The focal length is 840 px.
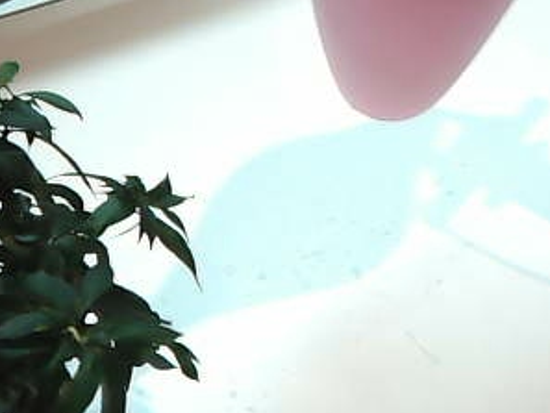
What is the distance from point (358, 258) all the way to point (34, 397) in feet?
1.401

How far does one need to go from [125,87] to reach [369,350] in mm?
344

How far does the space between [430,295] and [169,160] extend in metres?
0.243

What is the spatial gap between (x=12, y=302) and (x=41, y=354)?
0.019m

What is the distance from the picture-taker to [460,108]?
2.518 ft

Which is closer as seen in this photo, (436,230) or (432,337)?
(432,337)

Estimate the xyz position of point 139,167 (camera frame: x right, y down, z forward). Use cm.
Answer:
(-11.1, -3.2, 69.2)

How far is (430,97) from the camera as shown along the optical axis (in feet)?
1.726

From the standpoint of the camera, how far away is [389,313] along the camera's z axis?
596 mm

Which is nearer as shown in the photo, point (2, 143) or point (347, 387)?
point (2, 143)

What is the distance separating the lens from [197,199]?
0.668 metres

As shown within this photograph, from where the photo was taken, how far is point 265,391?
0.545 meters

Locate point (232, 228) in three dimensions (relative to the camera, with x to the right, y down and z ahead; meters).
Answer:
(-0.033, 0.017, 0.647)

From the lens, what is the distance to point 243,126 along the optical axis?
735mm

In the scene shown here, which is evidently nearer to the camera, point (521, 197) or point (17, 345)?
point (17, 345)

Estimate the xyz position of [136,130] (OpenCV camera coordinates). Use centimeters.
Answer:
(-11.9, -6.5, 72.4)

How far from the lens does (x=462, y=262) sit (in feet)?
2.084

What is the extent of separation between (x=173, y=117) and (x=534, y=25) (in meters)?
0.388

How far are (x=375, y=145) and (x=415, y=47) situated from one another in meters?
0.264

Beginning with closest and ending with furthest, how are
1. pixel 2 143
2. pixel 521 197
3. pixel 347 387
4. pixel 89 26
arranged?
1. pixel 2 143
2. pixel 347 387
3. pixel 521 197
4. pixel 89 26

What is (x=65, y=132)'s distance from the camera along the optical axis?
717mm

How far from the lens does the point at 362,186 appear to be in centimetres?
68.9

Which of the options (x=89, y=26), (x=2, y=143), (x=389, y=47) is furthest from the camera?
(x=89, y=26)
